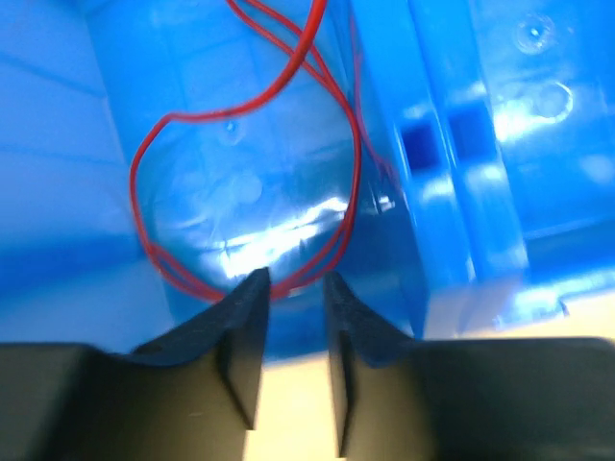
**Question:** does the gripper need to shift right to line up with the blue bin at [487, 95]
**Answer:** yep

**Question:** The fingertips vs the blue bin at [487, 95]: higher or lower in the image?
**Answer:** lower

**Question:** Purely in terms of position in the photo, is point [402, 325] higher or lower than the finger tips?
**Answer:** lower

